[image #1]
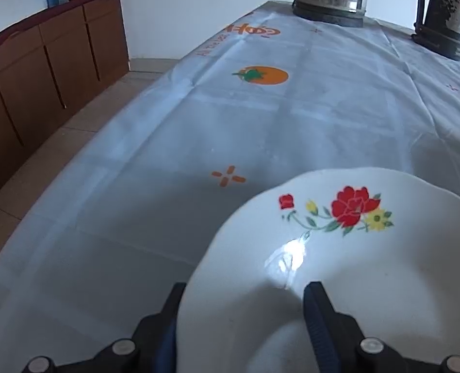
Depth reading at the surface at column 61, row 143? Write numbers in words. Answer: one thousand six hundred thirty-eight millimetres
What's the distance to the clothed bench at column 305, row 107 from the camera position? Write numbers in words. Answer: two hundred forty-nine millimetres
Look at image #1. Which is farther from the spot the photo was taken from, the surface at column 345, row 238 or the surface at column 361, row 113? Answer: the surface at column 361, row 113
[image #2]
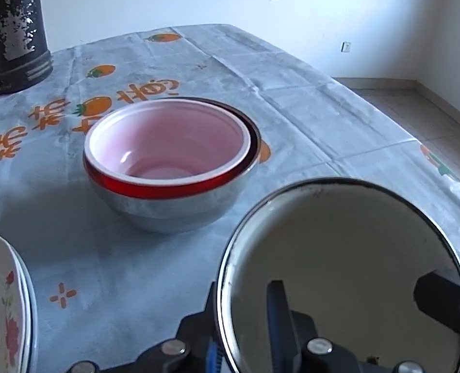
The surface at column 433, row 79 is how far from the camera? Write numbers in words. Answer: two thousand five hundred ninety-six millimetres
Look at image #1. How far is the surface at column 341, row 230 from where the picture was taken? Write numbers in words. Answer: one hundred thirty-eight millimetres
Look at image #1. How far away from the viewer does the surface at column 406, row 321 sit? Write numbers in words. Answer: one hundred twelve millimetres
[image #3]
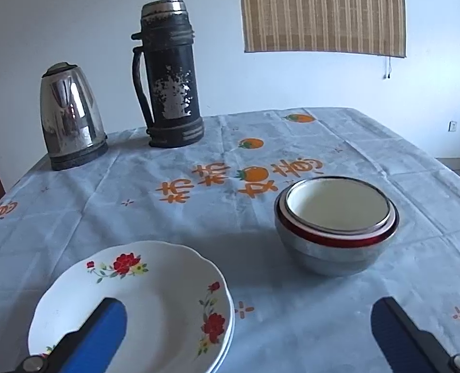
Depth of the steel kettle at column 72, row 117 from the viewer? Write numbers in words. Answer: six hundred eleven millimetres
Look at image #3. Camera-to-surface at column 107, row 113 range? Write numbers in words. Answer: one thousand eight hundred eighty-four millimetres
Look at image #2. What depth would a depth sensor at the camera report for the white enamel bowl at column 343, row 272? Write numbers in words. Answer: one hundred twenty-three millimetres
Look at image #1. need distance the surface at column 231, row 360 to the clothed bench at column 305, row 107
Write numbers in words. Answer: two hundred fifteen millimetres
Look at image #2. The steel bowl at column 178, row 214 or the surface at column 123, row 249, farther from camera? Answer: the surface at column 123, row 249
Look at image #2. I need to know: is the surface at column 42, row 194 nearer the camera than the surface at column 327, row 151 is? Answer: yes
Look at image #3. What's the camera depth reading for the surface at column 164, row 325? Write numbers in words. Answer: two hundred twenty-five millimetres
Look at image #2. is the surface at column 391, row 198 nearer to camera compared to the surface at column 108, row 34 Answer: yes
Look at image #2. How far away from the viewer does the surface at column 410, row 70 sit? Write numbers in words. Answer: two thousand six hundred sixty-eight millimetres
